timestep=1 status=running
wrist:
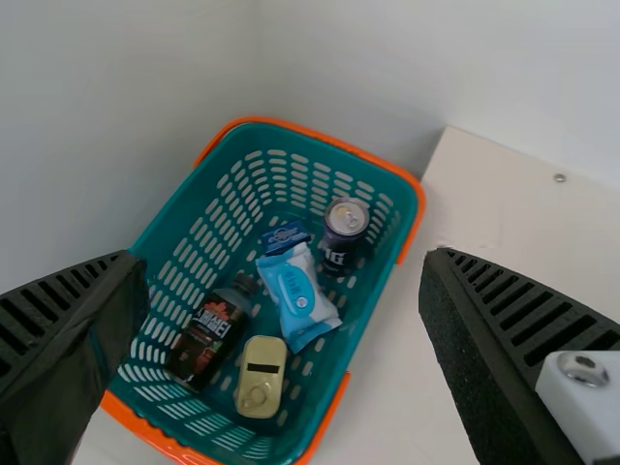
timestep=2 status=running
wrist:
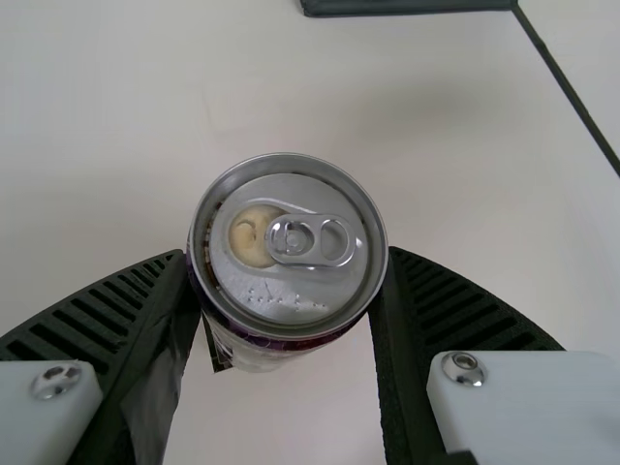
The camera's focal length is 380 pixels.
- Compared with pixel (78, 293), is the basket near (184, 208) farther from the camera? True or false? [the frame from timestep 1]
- true
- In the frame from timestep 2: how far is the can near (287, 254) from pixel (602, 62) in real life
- around 582 mm
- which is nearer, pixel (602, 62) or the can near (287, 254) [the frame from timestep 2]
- the can near (287, 254)
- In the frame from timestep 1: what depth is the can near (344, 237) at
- around 471 mm
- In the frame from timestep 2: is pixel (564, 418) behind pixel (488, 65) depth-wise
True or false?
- false
